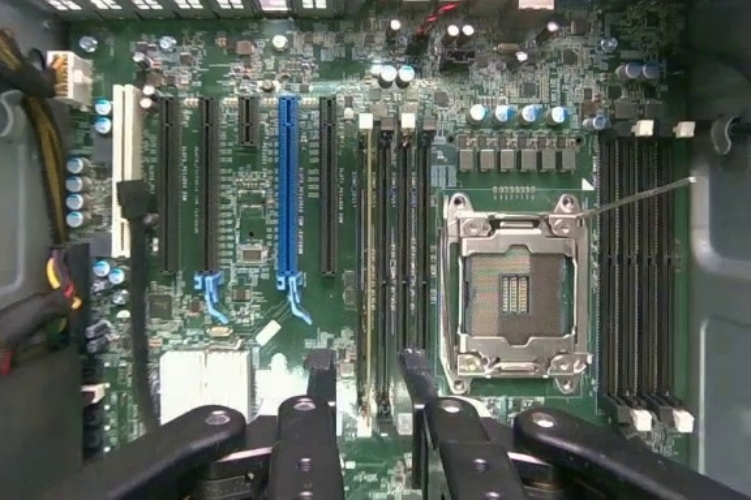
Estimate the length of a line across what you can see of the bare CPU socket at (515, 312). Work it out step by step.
Actual size ~ 8.4 cm
Edge pixels: (515, 212), (515, 376)
Size in the image = 376 - 212 = 164 px
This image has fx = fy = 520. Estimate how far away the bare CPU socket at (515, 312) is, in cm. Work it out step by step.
Distance = focal length * actual size / size in the image = 520 * 8.4 / 164 = 26.6 cm
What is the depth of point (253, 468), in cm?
9.0
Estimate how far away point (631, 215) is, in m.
0.261
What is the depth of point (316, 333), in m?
0.265
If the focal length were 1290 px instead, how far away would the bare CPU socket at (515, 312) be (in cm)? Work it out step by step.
Distance = focal length * actual size / size in the image = 1290 * 8.4 / 164 = 66.1 cm
